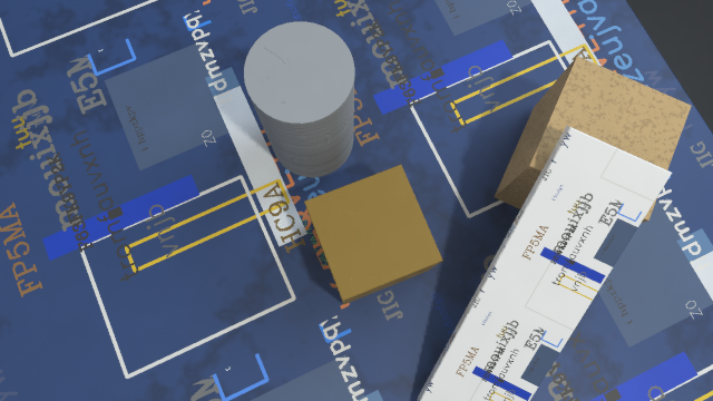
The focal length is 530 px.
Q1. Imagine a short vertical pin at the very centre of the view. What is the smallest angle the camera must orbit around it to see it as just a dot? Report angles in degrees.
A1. 13°.

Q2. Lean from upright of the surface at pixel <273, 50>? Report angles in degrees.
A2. 90°.

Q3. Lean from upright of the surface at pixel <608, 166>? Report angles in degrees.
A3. 62°.

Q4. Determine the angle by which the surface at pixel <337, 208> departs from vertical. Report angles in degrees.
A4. 90°.

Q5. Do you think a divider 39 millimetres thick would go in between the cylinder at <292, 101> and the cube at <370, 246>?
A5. No.

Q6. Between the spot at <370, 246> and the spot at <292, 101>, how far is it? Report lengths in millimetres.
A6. 73 millimetres.

